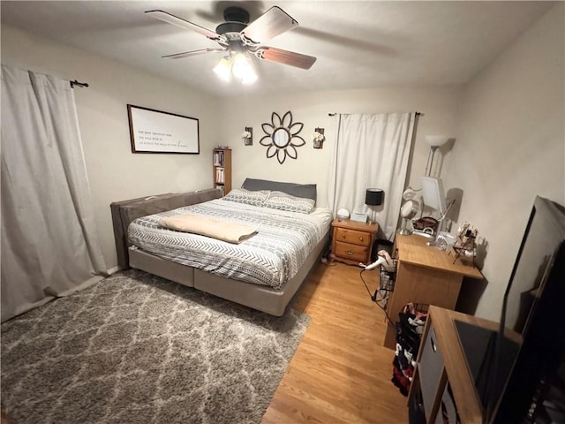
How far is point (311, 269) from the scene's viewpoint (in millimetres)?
2857

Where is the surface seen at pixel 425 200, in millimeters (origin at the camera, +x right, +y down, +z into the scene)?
(1512, -117, 2400)

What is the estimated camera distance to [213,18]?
63.5 inches

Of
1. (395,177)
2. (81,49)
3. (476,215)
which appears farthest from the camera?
(395,177)

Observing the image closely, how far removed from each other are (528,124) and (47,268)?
3757 mm

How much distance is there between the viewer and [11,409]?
4.05 feet

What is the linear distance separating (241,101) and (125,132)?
1.88 meters

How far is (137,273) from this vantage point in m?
2.63

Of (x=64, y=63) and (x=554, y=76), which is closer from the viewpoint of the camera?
(x=554, y=76)

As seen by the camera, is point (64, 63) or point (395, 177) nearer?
point (64, 63)

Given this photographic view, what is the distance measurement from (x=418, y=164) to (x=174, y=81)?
138 inches

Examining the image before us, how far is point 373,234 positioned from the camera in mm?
2932

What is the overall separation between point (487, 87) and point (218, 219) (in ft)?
9.46

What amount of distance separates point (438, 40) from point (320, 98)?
1.75 m

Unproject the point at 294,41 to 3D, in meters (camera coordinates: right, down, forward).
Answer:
(0.10, -1.38, 1.83)

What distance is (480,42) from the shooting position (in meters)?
1.70

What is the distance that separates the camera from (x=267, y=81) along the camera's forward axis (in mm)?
2889

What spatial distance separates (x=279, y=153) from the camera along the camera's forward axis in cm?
371

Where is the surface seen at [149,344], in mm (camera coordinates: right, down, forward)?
(-994, 987, 1693)

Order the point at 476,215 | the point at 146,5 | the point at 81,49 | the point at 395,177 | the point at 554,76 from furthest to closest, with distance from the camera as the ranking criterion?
1. the point at 395,177
2. the point at 81,49
3. the point at 476,215
4. the point at 146,5
5. the point at 554,76

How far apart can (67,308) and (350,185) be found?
135 inches

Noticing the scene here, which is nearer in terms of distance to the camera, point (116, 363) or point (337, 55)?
point (116, 363)

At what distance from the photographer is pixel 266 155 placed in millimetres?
3816
